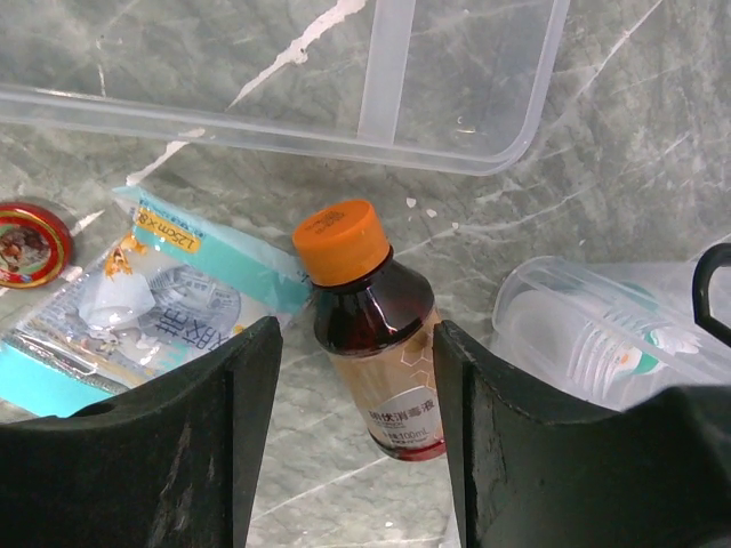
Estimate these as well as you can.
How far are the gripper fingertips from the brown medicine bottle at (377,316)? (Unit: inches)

~0.3 inches

